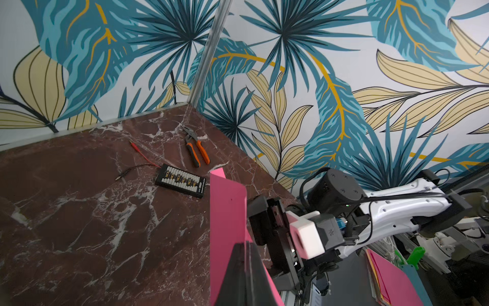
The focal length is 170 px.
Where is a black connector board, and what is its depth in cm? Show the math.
Pixel: (174, 179)
Edges: (158, 173), (204, 188)
Apparent span = √((204 − 158)² + (188 − 173)²) = 48 px
True span ≈ 14.2 cm
Distance = focal length × true span / apparent span = 170 × 14.2 / 48 = 50.3 cm
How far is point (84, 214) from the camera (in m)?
0.374
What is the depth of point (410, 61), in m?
0.516
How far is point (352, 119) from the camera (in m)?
0.637
